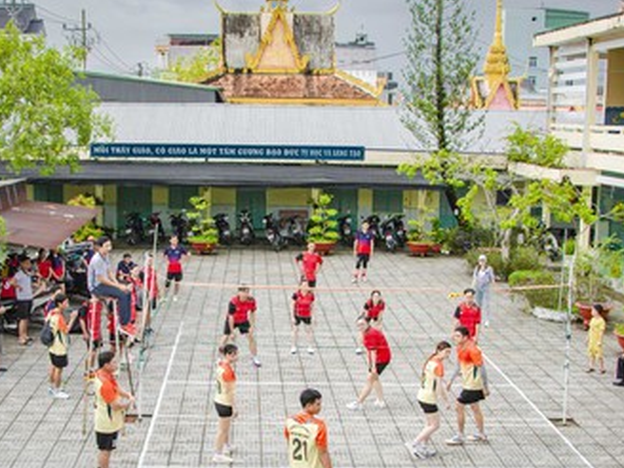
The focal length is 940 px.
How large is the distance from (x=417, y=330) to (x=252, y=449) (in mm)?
8590

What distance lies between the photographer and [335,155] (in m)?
33.5

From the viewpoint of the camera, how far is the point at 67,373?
16.3m

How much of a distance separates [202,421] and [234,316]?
3.02 metres

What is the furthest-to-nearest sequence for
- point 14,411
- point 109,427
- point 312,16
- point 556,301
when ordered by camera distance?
1. point 312,16
2. point 556,301
3. point 14,411
4. point 109,427

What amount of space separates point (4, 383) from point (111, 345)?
83.8 inches

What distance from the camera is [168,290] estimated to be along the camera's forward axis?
2384cm

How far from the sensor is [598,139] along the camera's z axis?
2799 centimetres

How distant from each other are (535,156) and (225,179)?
33.6ft

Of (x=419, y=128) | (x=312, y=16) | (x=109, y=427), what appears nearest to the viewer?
(x=109, y=427)

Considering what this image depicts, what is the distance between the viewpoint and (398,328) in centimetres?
2070

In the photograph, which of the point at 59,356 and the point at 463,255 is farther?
the point at 463,255

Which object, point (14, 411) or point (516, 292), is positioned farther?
point (516, 292)

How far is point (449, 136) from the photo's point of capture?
3304 cm

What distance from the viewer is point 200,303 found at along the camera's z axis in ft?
75.3

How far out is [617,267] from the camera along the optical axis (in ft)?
69.6

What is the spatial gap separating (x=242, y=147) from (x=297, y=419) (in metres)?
24.6

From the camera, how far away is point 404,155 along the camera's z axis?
33791mm

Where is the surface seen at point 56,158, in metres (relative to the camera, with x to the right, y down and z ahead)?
(-7.38, -2.17, 26.81)

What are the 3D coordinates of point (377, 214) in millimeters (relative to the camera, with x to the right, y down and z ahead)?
(2362, -706, 34223)

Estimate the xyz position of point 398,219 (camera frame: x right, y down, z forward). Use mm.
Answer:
(3057, -488, 33555)

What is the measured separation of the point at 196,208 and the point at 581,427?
20.7 m

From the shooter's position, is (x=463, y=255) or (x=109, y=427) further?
(x=463, y=255)
